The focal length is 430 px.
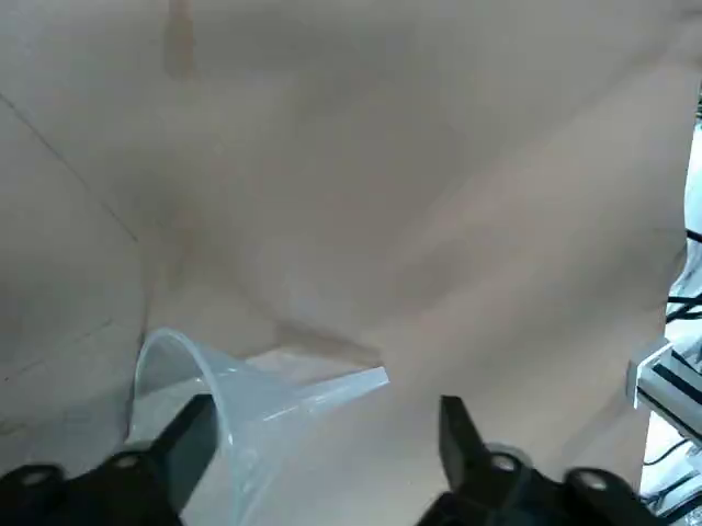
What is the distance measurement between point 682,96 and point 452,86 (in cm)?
15.7

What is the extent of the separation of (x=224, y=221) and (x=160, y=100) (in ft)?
0.160

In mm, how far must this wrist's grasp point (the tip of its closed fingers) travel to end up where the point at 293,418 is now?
90

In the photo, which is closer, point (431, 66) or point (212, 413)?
point (212, 413)

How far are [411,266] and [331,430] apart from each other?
0.381ft

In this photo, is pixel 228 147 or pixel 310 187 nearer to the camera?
pixel 228 147

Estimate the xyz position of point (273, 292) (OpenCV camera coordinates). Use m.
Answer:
(-0.036, 0.010, 0.194)

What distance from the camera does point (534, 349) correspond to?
307 millimetres

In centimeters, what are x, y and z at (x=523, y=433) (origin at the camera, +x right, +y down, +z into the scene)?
(14.9, 14.4, 37.0)

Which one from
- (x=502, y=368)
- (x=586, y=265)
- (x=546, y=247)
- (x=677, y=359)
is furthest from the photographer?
(x=677, y=359)

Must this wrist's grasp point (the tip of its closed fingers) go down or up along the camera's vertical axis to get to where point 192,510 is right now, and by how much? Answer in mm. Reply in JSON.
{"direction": "down", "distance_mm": 83}

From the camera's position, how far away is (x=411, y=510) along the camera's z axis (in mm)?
357

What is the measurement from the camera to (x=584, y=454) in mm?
455

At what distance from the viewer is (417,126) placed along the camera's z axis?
181 mm

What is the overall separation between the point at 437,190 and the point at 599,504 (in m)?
0.145

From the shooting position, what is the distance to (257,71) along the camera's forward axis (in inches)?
5.76

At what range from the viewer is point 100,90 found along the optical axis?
0.430ft

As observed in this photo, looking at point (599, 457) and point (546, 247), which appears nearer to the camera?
point (546, 247)

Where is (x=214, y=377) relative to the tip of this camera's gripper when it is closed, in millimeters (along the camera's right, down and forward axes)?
(-55, -1, 37)

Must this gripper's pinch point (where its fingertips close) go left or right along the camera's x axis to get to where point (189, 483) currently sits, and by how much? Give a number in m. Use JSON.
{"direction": "left", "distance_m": 0.039}

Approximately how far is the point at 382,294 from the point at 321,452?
117 mm

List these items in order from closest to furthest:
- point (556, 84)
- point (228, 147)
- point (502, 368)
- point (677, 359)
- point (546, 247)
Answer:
point (228, 147) → point (556, 84) → point (546, 247) → point (502, 368) → point (677, 359)

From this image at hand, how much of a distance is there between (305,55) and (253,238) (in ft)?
0.239

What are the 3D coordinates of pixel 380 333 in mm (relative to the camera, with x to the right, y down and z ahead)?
(15, 36, 235)

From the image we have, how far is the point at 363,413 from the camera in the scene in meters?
0.265

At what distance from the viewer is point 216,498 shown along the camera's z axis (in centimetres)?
24.0

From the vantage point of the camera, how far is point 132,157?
0.144 m
